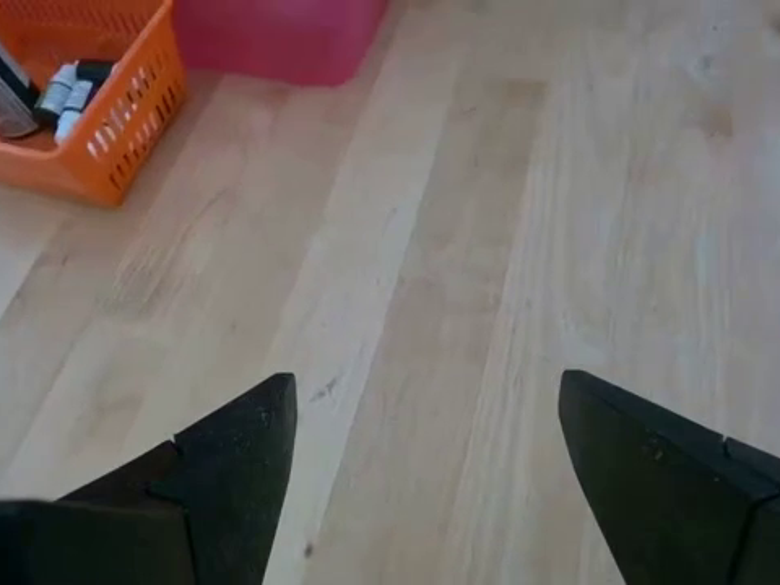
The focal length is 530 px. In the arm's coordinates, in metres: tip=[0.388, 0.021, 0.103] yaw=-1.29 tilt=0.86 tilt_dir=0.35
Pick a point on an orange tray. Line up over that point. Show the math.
Orange tray: at (56, 31)
Spot straight below the gripper: (426, 481)
Error right in the picture ≈ -0.210 m
Error up in the picture ≈ 0.254 m
Picture right, in the arm's axes = (cos(yaw), sin(yaw)) = (cos(-1.29), sin(-1.29)) = (0.277, -0.961)
Picture up, in the arm's axes = (-sin(yaw), cos(yaw)) = (0.961, 0.277)
Move = error right × picture right + error up × picture up = -0.210 × (0.277, -0.961) + 0.254 × (0.961, 0.277) = (0.186, 0.272) m
Target = tip + move = (0.388, 0.021) + (0.186, 0.272) = (0.574, 0.293) m
Length of the move = √(0.186² + 0.272²) = 0.330 m
Lined up before the move (within 0.02 m)? 0.330 ≥ 0.02, so no
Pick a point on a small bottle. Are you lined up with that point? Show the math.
Small bottle: at (2, 91)
Spot straight below the gripper: (426, 481)
Error right in the picture ≈ -0.222 m
Error up in the picture ≈ 0.198 m
Picture right, in the arm's axes = (cos(yaw), sin(yaw)) = (cos(-1.29), sin(-1.29)) = (0.277, -0.961)
Picture up, in the arm's axes = (-sin(yaw), cos(yaw)) = (0.961, 0.277)
Move = error right × picture right + error up × picture up = -0.222 × (0.277, -0.961) + 0.198 × (0.961, 0.277) = (0.129, 0.268) m
Target = tip + move = (0.388, 0.021) + (0.129, 0.268) = (0.517, 0.289) m
Length of the move = √(0.129² + 0.268²) = 0.297 m
Lined up (within 0.02 m)? 0.297 ≥ 0.02, so no
